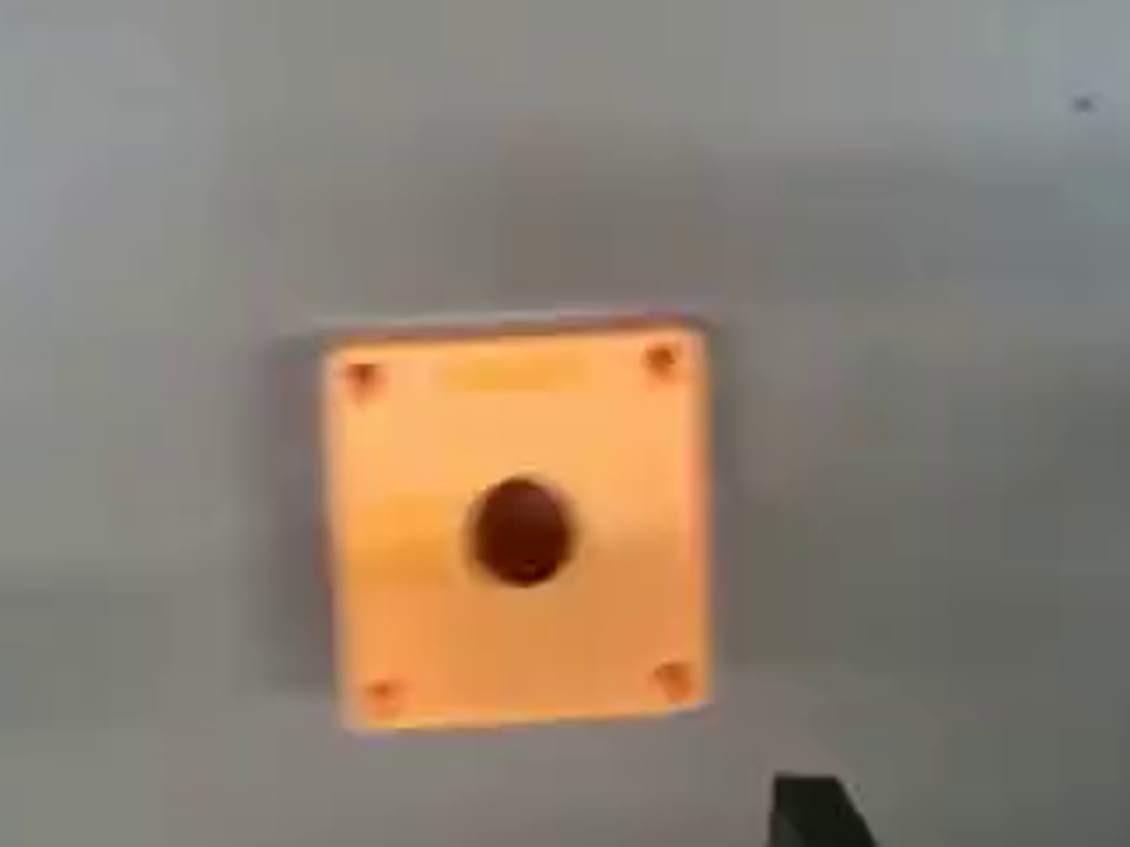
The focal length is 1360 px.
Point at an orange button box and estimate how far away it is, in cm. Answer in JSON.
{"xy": [516, 530], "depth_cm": 26.5}
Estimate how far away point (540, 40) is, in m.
0.278
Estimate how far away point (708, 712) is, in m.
0.298
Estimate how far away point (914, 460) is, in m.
0.292
